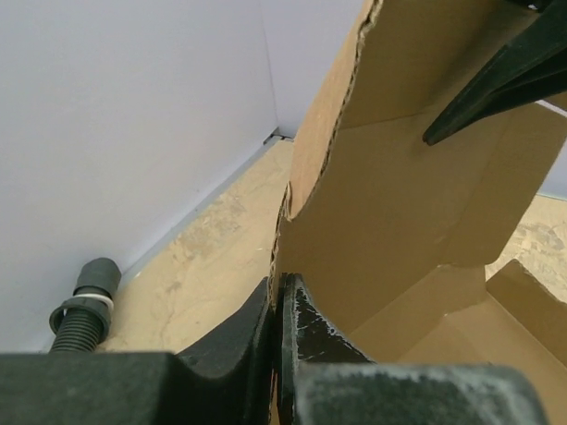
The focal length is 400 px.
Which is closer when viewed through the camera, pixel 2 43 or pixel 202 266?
pixel 2 43

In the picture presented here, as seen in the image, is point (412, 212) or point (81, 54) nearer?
point (412, 212)

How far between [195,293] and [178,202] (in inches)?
7.86

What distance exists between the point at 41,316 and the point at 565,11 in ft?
2.02

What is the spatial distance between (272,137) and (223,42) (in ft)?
0.81

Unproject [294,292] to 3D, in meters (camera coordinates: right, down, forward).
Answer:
(0.004, 0.024, 0.121)

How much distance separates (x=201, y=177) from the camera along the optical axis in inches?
28.82

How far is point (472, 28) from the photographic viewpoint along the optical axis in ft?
0.53

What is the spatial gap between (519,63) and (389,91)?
49 mm

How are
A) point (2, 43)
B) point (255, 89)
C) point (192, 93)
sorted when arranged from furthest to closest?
point (255, 89) → point (192, 93) → point (2, 43)

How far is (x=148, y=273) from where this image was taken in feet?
1.98

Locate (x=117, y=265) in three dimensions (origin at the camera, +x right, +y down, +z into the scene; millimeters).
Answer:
(-251, 81, 616)

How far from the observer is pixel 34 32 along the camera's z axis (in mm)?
452

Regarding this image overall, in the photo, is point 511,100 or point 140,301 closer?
point 511,100

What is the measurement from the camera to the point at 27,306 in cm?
51.6

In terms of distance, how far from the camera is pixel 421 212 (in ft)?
0.77

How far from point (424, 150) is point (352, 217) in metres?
0.05

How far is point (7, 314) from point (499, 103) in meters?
0.57

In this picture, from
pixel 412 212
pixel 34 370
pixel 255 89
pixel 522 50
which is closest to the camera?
pixel 34 370

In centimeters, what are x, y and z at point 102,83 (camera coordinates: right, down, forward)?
(-23.7, -16.9, 53.2)

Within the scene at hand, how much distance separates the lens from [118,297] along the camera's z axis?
1.880 ft

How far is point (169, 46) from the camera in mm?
606

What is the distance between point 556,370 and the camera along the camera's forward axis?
0.40 meters
